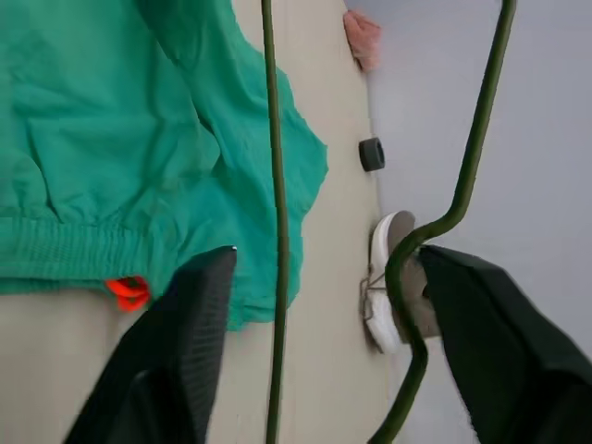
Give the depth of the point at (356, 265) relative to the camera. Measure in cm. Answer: 52.6cm
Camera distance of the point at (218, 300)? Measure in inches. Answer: 3.3in
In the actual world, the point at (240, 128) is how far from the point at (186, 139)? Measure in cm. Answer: 6.6cm
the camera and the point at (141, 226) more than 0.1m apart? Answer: Yes
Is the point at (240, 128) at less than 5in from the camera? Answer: No
